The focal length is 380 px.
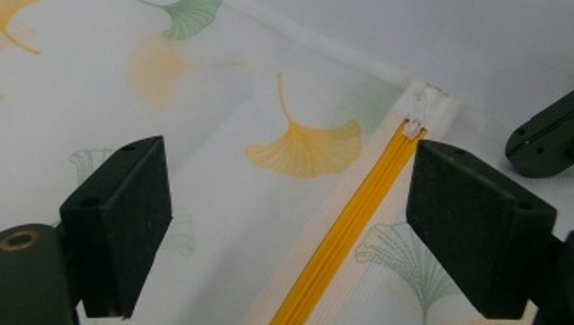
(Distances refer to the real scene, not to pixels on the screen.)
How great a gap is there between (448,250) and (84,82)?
18.0cm

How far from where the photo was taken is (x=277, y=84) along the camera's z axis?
0.648ft

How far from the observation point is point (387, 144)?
18.2 cm

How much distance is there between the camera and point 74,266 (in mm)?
69

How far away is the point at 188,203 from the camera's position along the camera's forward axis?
15.4 centimetres

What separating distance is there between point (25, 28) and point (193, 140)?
0.410 feet

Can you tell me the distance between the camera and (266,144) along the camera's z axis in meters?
0.176

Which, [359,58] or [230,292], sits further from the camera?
[359,58]

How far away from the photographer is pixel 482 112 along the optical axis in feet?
0.663

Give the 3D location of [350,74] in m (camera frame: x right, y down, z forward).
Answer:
(0.034, -0.047, 0.208)

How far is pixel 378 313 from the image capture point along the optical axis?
0.140 metres

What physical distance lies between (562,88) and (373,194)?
140 millimetres

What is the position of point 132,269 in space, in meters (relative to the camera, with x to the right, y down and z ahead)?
(-0.033, 0.023, 0.078)

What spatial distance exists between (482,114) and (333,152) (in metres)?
0.085

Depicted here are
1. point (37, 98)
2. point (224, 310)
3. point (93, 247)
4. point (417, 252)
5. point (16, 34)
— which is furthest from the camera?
point (16, 34)

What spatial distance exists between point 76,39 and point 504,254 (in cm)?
22.0

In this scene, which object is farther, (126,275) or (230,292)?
(230,292)

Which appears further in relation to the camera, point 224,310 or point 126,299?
point 224,310

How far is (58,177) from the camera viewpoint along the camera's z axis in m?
0.153

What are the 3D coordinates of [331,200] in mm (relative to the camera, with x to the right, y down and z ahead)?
(19, 16, 163)

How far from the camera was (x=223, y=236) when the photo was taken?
14.8 cm

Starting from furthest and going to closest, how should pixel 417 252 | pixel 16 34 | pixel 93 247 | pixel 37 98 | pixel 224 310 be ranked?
1. pixel 16 34
2. pixel 37 98
3. pixel 417 252
4. pixel 224 310
5. pixel 93 247

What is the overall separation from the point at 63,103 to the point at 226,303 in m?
0.125
